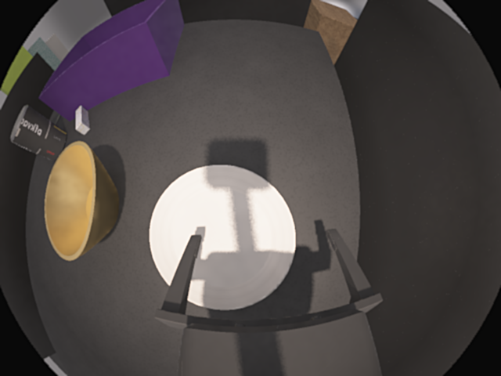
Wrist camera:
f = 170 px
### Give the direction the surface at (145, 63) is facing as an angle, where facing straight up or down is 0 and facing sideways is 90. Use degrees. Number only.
90

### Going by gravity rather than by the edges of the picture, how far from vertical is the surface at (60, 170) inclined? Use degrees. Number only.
17

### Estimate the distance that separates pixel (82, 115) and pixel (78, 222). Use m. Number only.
0.18

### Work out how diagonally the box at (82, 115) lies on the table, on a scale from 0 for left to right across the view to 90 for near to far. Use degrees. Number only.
52

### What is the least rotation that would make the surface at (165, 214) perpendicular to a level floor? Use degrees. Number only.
58

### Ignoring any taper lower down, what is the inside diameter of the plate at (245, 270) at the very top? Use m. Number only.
0.13

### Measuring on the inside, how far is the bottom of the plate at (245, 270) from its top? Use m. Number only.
0.01

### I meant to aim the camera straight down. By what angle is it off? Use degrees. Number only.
11

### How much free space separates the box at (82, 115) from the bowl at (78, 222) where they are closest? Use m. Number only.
0.09

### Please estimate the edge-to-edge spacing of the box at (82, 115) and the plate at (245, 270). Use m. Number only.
0.21

